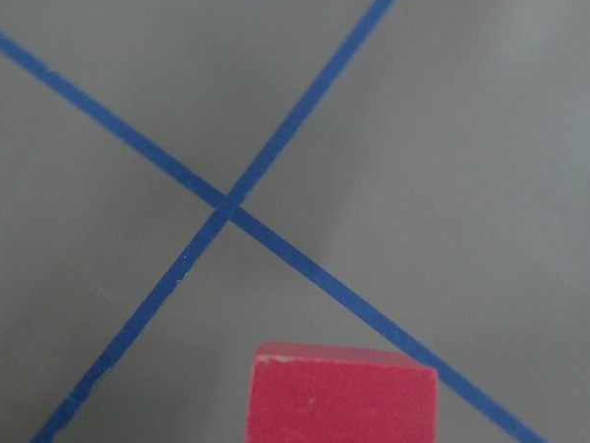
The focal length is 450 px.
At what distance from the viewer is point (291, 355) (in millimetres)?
124

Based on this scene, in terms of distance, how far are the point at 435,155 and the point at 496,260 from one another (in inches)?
2.87

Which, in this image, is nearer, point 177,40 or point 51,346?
point 51,346

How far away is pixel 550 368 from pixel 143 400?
238mm

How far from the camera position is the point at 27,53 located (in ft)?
0.892

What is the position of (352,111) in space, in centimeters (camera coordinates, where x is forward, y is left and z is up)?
(27.8, -3.5, 6.8)

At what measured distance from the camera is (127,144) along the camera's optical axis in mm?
269

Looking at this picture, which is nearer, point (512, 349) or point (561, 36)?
point (512, 349)

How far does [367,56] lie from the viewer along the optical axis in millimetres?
282

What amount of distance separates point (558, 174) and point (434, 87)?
9.3 cm

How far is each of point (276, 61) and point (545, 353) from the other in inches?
9.41

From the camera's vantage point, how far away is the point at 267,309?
26.2cm

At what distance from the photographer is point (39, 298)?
256 millimetres

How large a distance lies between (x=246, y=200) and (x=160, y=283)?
69mm

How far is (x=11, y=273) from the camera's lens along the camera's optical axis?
257mm

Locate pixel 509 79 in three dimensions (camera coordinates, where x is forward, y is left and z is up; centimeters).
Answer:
(28.5, -13.5, 8.9)

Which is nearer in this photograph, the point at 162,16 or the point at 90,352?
the point at 90,352

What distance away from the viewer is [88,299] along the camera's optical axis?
0.258 m

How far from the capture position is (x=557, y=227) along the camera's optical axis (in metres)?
0.276

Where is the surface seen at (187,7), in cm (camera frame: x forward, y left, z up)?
(28.0, 6.7, 13.3)

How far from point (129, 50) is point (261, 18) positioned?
83 mm
